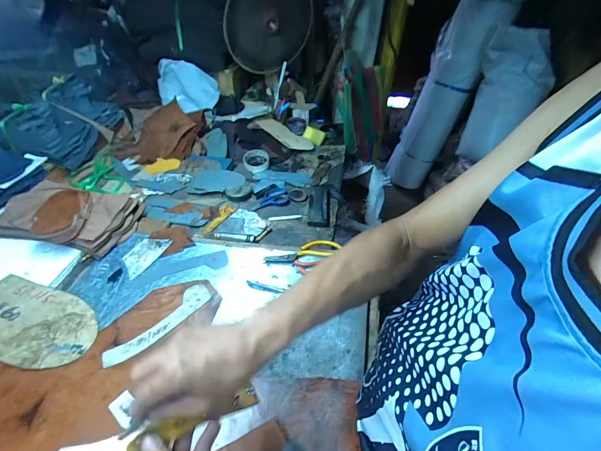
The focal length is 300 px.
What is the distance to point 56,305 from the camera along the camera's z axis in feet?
1.988

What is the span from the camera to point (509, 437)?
182 mm

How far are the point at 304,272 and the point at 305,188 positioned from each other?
0.328m

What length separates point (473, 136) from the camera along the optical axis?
1717mm

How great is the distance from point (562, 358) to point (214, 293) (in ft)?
1.835

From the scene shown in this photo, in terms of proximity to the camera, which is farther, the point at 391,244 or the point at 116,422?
the point at 116,422

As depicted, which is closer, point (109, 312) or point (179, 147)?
point (109, 312)

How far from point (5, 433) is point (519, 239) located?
0.711 meters

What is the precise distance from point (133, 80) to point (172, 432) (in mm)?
1427

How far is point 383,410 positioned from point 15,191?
1.004 meters

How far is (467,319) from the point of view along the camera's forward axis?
0.264 m

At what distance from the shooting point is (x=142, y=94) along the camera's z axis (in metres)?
1.344

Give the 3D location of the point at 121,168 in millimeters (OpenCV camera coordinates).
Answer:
(-592, -189, 1006)

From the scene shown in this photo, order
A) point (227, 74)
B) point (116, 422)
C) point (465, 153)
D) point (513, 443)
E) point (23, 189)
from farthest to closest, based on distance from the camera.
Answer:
point (465, 153), point (227, 74), point (23, 189), point (116, 422), point (513, 443)

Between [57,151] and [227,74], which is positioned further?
[227,74]

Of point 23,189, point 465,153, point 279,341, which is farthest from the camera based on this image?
point 465,153

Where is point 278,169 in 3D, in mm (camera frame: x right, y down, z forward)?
(-72, -183, 994)

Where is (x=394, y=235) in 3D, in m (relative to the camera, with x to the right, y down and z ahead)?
(0.114, 0.012, 0.370)

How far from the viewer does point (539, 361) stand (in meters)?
0.177

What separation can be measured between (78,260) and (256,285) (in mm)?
425

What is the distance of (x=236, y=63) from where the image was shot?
44.20 inches

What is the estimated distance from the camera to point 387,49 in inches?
42.27

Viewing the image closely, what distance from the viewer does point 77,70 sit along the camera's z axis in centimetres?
122.9
